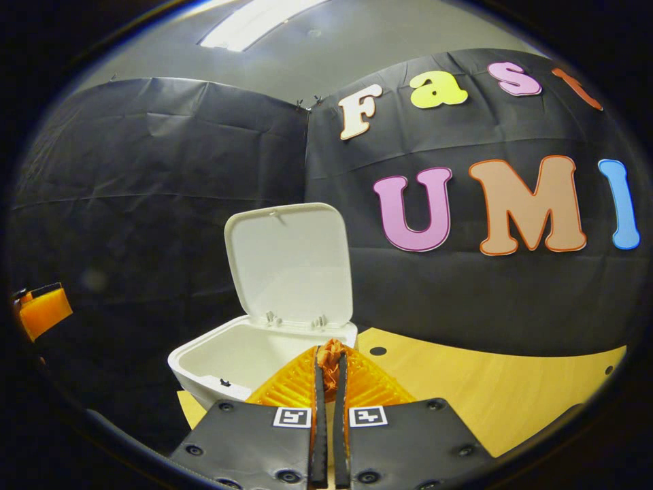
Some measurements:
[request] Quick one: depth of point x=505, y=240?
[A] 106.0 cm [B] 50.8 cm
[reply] [B] 50.8 cm
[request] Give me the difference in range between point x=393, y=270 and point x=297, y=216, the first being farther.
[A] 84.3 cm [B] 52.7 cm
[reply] [B] 52.7 cm
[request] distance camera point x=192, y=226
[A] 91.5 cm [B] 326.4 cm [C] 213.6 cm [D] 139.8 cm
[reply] [A] 91.5 cm
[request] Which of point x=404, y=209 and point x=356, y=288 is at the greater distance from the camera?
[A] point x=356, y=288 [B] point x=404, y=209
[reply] [A] point x=356, y=288
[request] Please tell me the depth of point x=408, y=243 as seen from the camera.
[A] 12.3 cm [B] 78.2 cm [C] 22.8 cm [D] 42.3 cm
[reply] [B] 78.2 cm
